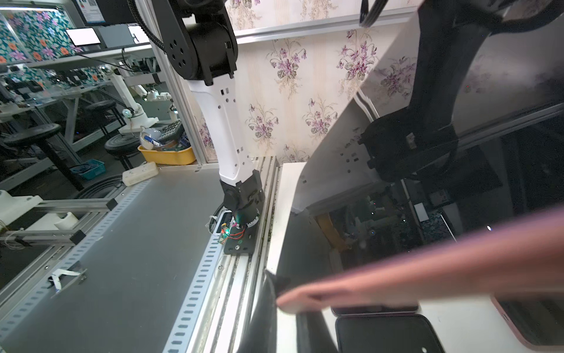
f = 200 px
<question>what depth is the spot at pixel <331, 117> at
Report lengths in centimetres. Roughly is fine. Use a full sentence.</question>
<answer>The depth of the spot at pixel <331, 117> is 70cm.</answer>
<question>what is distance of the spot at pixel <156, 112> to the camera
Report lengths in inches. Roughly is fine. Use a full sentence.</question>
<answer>Seen from the camera, the spot at pixel <156, 112> lies at a depth of 44in.</answer>
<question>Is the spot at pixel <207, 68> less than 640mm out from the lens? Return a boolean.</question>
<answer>True</answer>
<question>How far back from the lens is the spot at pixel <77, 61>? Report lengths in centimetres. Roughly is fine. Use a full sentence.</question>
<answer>Measured from the camera, the spot at pixel <77, 61> is 65cm away.</answer>
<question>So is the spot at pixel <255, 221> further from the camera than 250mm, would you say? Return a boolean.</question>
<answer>True</answer>
